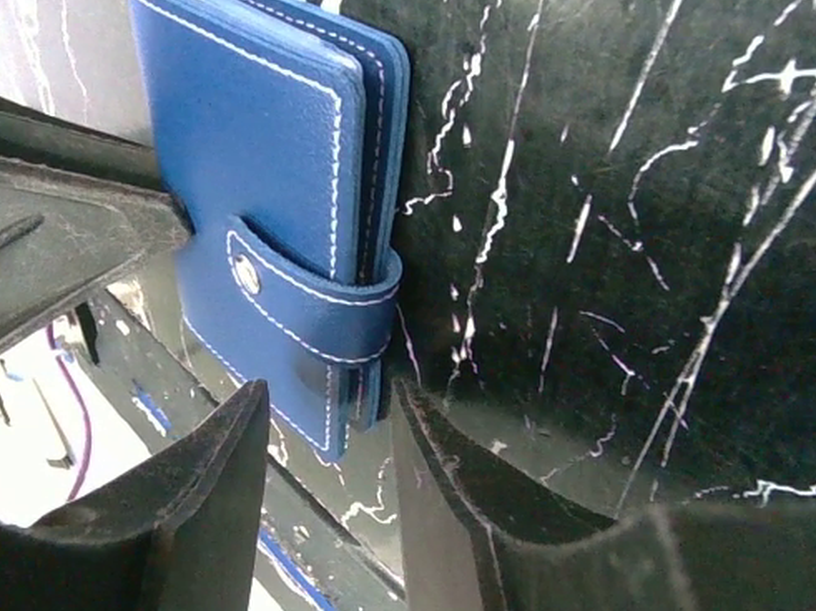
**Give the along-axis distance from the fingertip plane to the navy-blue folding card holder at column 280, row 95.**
about 1.9 centimeters

